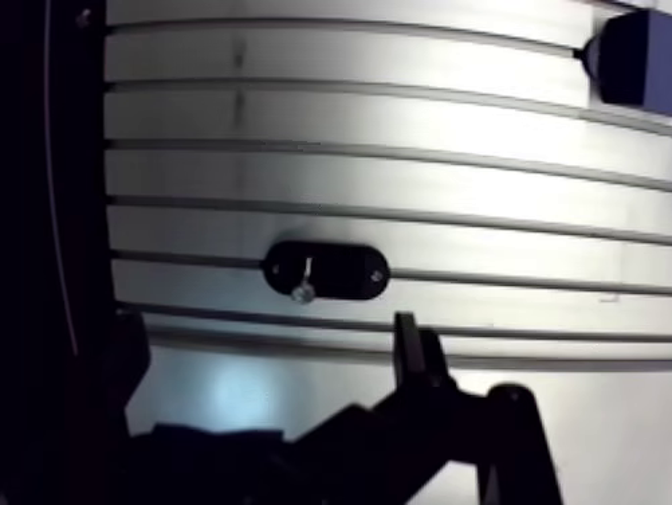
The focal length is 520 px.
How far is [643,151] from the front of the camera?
38.2 cm

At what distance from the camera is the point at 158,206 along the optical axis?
0.427 meters

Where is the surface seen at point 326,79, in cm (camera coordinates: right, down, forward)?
(-0.8, -13.4, 38.5)

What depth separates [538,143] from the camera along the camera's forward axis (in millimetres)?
389

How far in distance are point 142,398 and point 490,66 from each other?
43.4 cm

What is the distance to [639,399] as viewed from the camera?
440 mm

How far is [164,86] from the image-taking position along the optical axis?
1.309 ft

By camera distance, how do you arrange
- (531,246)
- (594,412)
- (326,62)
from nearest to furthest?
1. (326,62)
2. (531,246)
3. (594,412)

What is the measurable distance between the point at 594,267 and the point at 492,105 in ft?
0.559

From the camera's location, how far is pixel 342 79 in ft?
1.262

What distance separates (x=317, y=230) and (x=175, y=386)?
7.96 inches

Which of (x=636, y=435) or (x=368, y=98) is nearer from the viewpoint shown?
(x=368, y=98)

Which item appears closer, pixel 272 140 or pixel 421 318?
pixel 272 140

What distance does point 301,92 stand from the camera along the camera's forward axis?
0.390 metres

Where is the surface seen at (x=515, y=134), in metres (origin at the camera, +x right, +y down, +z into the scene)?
(0.144, -0.095, 0.389)

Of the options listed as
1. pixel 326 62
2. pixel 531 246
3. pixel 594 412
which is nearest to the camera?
pixel 326 62

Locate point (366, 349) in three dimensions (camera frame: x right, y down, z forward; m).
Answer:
(0.027, 0.086, 0.451)

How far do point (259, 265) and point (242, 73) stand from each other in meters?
0.162

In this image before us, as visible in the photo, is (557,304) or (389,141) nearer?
(389,141)

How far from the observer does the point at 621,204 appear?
39.8 cm

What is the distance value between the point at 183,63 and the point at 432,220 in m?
0.243

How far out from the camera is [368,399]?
449 mm

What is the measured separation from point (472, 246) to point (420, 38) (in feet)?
0.574
